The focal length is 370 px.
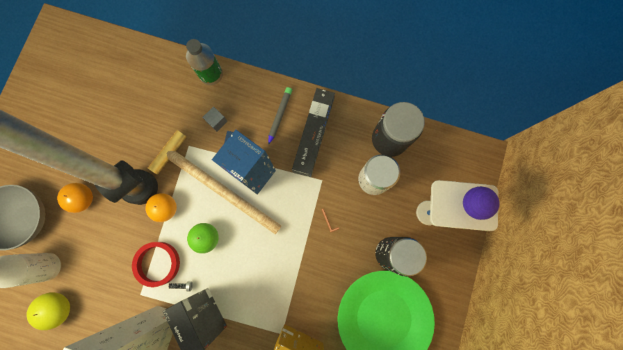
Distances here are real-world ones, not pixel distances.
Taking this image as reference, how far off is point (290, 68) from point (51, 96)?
1.01m

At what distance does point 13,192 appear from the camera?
2.768 ft

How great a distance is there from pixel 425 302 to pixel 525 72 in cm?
137.6

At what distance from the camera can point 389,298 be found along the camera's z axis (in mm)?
829

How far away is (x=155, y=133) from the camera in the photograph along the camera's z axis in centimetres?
89.6

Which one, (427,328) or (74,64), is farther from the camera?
(74,64)

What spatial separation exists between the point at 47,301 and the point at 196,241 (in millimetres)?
326

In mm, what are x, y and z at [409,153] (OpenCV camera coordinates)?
(233, -50, 887)

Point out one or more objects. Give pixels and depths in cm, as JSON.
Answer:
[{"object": "box", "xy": [195, 321], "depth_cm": 67.7}, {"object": "jar", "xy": [398, 128], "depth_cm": 75.0}, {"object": "marker", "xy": [279, 114], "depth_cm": 88.7}]

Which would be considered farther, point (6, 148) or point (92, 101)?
point (92, 101)

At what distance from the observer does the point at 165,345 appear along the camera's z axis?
31.33 inches

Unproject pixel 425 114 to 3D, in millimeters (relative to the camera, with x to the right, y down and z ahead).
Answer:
(510, -273, 1678)

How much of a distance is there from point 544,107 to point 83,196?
1.80 meters

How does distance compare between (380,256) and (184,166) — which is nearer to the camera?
(380,256)

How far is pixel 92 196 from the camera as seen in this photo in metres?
0.85

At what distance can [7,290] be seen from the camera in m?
0.84

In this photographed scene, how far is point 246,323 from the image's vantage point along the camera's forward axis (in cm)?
82.4

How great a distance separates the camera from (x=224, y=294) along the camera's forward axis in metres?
0.83
